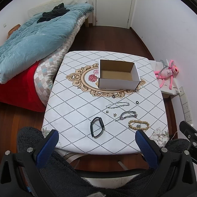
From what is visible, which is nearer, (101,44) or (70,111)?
(70,111)

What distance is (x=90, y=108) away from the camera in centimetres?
37.5

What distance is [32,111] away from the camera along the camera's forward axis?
2.603 feet

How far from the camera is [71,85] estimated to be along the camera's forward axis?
0.422 meters

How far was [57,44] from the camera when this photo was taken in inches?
19.50

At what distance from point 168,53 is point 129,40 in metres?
0.957

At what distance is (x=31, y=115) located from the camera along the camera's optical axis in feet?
2.537

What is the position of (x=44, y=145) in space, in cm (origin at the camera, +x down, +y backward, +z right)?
(4.4, -7.0, -5.2)

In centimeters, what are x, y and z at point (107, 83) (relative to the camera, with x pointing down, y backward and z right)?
(-6.1, -38.6, 3.8)

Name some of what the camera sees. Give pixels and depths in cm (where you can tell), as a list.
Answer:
- watch [97,126]: 34.1 cm
- box [118,82]: 37.6 cm
- thin chain [118,104]
- bead bracelet [138,125]
- thick chain [128,115]

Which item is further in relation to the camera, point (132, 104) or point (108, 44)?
point (108, 44)

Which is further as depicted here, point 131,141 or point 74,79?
point 74,79

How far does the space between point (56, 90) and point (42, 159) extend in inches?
15.25

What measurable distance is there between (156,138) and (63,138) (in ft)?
1.278

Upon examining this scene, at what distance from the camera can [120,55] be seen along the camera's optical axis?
0.541 metres

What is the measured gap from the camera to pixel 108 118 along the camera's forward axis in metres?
0.358

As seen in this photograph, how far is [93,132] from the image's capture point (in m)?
0.330

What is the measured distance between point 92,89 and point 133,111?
0.207m
